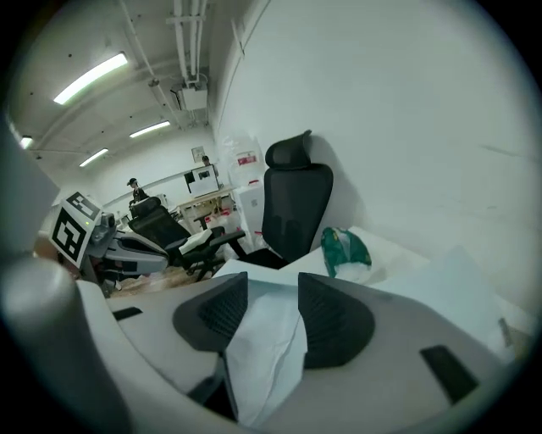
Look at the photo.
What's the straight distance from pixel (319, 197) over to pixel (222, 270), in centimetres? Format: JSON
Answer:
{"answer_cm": 42.6}
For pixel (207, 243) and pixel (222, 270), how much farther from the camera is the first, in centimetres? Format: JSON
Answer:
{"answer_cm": 91.8}
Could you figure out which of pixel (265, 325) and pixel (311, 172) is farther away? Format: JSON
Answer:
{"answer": "pixel (311, 172)"}
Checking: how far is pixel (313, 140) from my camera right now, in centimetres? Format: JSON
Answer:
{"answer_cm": 55.0}
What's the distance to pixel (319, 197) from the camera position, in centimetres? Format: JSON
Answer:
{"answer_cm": 49.2}
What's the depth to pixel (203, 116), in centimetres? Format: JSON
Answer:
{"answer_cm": 397.3}
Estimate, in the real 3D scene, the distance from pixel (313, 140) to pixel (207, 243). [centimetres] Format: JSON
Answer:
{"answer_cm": 128.3}
